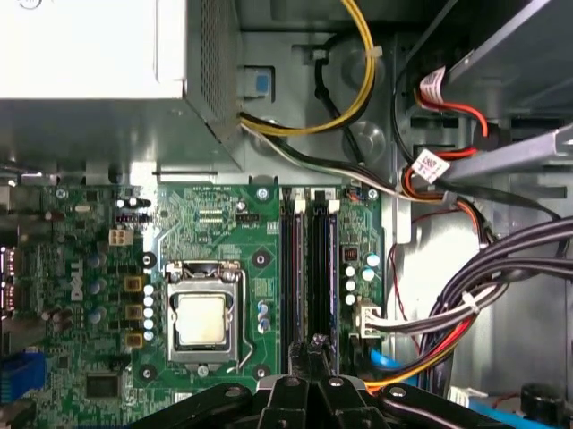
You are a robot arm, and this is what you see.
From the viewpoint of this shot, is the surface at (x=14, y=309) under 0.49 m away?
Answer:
yes
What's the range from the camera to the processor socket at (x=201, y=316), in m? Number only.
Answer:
0.228
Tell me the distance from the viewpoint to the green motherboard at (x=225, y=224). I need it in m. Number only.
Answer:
0.235
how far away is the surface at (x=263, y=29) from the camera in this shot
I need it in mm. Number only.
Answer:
247
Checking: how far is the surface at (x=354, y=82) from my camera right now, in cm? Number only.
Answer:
24.8
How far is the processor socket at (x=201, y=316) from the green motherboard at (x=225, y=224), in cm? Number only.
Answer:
6.1
